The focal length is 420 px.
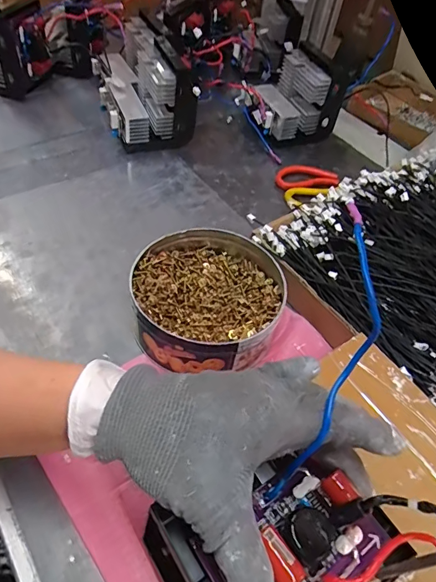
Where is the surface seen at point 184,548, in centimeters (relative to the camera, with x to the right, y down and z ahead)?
(-1.8, 13.9, 22.5)

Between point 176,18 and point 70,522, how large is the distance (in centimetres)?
71.1

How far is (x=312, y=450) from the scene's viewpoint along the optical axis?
21.8cm

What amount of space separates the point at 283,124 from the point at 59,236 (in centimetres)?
37.6

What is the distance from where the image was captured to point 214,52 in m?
0.740

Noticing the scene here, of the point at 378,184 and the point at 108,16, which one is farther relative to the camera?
the point at 108,16

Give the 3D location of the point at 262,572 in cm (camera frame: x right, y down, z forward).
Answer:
(2.0, 12.8, 19.1)

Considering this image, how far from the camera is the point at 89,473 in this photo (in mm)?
332

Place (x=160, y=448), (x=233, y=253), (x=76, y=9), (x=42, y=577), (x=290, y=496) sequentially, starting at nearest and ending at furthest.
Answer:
1. (x=160, y=448)
2. (x=290, y=496)
3. (x=42, y=577)
4. (x=233, y=253)
5. (x=76, y=9)

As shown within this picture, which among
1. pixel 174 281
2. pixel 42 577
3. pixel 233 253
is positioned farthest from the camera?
pixel 233 253

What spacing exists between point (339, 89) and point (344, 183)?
0.211 meters

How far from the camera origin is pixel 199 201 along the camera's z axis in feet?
1.857

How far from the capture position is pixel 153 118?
595mm

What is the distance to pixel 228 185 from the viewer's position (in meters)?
0.595

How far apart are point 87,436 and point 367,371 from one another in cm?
23.7

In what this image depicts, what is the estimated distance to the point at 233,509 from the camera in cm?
20.0

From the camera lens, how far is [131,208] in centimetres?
54.8

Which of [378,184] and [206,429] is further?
[378,184]

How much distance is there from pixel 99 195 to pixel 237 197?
18.7cm

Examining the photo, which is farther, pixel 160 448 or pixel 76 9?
pixel 76 9

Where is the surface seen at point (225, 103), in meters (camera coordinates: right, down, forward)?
(0.014, -0.368, 0.821)

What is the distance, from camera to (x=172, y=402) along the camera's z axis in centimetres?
21.2

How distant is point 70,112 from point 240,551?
66.1 cm
